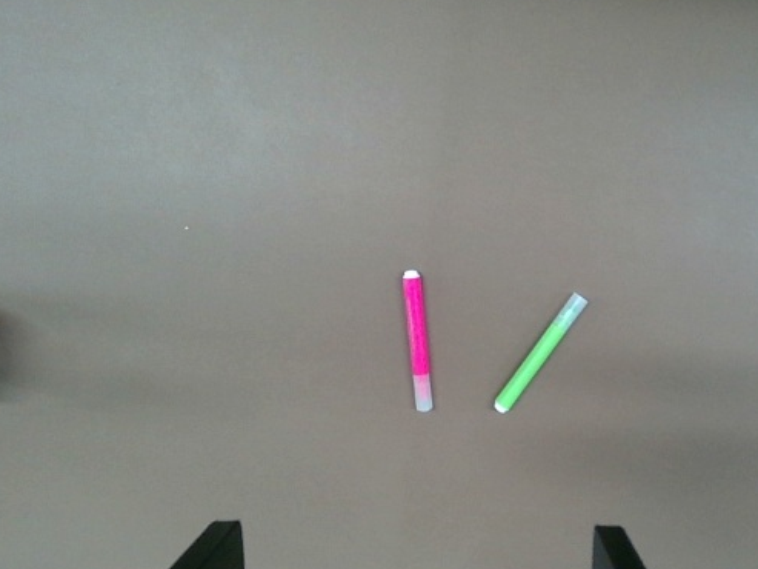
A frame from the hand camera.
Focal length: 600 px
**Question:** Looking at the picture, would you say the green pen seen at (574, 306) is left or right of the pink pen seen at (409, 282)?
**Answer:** right

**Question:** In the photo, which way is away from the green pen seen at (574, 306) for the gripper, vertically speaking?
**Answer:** down

